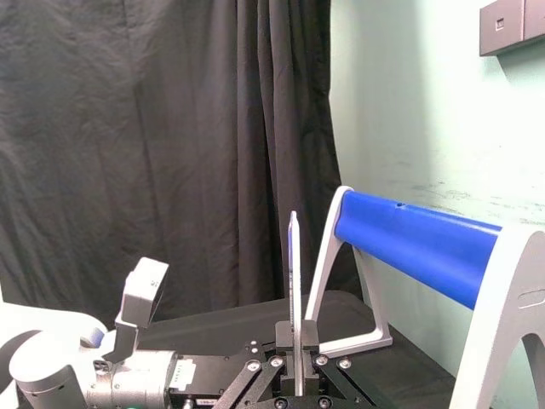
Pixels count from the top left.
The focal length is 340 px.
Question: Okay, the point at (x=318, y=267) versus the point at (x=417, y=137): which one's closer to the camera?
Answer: The point at (x=318, y=267)

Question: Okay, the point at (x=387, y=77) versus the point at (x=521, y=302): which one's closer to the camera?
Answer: The point at (x=521, y=302)

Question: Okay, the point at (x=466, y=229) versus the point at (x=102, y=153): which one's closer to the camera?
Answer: The point at (x=466, y=229)

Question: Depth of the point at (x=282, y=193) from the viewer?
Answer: 867 mm

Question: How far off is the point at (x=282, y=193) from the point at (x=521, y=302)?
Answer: 658 mm

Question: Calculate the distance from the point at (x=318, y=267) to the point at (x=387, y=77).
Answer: 701 mm

